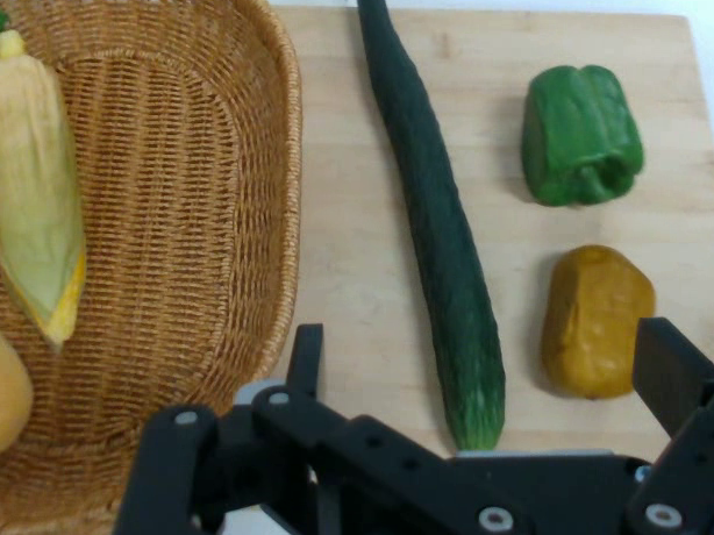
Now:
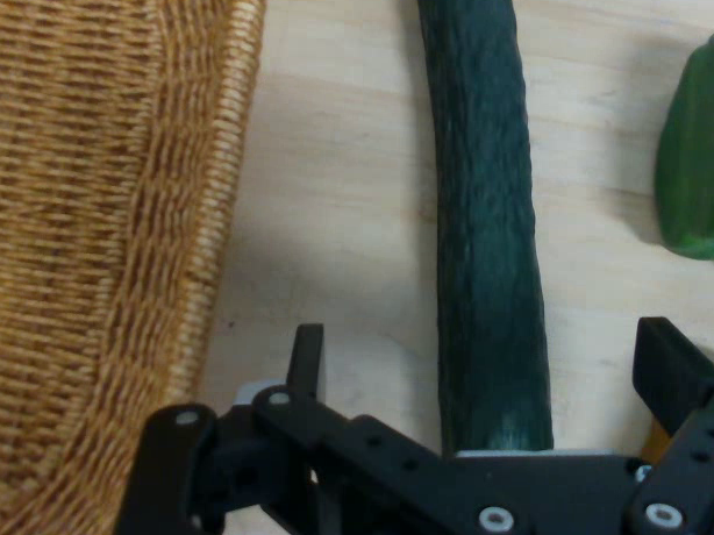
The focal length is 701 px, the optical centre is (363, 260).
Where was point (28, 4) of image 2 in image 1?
[160, 124]
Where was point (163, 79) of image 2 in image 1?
[242, 152]
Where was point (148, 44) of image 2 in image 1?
[231, 136]
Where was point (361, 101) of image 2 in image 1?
[352, 151]
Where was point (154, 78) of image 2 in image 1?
[237, 153]
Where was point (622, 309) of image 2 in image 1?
[521, 240]
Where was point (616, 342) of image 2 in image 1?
[520, 257]
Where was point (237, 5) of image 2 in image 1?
[292, 92]
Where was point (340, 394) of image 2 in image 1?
[367, 307]
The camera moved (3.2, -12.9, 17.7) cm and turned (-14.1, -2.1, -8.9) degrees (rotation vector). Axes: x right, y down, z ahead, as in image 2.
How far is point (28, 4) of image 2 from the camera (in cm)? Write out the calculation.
Same point in image 1: (160, 124)
Lens distortion: small
With the camera's turn undone = (160, 124) rotated by (14.1, 2.1, 8.9) degrees = (210, -96)
Disparity in x = 210 - 28 = 182 px
Pixels from centre = 210 - 363 = -153 px
Depth = (focal length · move right - pixels from centre · move ahead) / disparity = (701 · 3.2 - (-153) · 17.7) / 182 = (2243.2 - (-2708.1)) / 182 = 4951.3 / 182 = 27.2 cm
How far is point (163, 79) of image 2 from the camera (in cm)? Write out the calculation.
Same point in image 1: (242, 152)
Lens distortion: small
With the camera's turn undone = (242, 152) rotated by (14.1, 2.1, 8.9) degrees = (294, -51)
Disparity in x = 294 - 163 = 131 px
Pixels from centre = 294 - 363 = -69 px
Depth = (focal length · move right - pixels from centre · move ahead) / disparity = (701 · 3.2 - (-69) · 17.7) / 131 = (2243.2 - (-1221.3)) / 131 = 3464.5 / 131 = 26.4 cm
